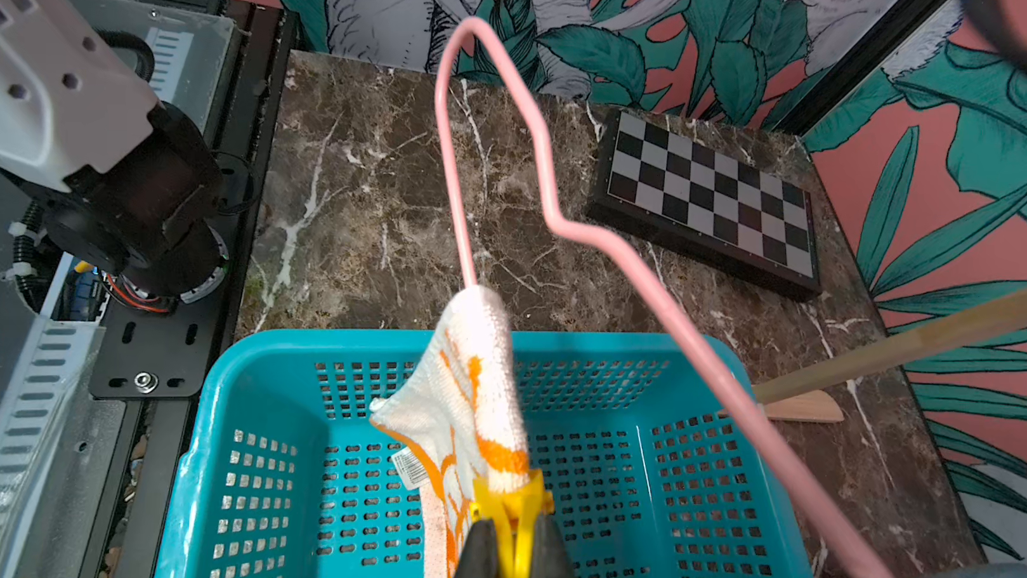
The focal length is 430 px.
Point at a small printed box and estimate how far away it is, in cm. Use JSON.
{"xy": [675, 193], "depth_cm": 47.8}
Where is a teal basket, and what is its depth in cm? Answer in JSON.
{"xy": [290, 561], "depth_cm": 27.4}
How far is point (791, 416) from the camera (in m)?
0.42
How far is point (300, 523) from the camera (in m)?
0.29
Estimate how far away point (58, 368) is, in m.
0.30
